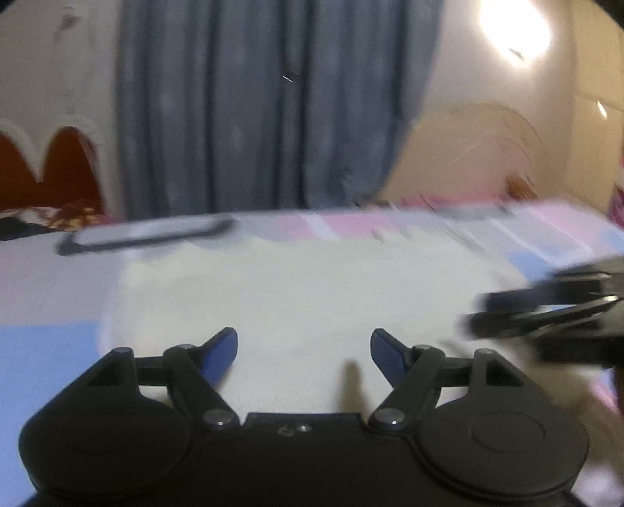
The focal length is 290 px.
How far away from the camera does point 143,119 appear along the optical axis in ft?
2.927

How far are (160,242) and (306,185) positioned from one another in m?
0.963

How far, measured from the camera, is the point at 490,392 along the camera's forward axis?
61mm

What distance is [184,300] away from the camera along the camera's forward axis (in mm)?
225

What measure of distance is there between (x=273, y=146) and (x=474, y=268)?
41.17 inches

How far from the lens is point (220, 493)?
38 mm

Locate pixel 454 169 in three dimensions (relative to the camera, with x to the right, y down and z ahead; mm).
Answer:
(857, -548, 1421)

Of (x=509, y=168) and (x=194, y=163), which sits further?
(x=509, y=168)

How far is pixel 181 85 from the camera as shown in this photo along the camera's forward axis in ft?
2.825

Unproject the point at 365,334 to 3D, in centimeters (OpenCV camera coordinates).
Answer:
(4.5, 5.1, 20.7)

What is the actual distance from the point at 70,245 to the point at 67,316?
0.480 feet

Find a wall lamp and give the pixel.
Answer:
[514,29]

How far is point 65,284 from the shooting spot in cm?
22.2

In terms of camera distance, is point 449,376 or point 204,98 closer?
point 449,376

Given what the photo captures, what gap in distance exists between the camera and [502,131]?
136.6 cm

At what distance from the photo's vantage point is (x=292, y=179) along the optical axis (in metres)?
1.209

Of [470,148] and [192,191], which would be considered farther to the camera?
[470,148]

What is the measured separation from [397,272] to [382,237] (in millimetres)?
73
